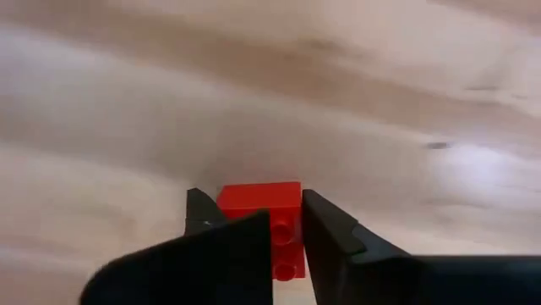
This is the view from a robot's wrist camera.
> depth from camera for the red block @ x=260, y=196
It's about 9.3 centimetres away.
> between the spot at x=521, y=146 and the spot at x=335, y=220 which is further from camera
Looks like the spot at x=521, y=146.
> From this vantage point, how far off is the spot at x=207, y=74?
Maybe 8.5 centimetres.
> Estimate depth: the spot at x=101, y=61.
The spot at x=101, y=61 sits about 8.1 centimetres away.
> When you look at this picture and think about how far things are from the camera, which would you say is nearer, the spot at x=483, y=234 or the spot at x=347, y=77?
The spot at x=347, y=77.
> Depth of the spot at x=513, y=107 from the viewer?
Its depth is about 9.6 centimetres.
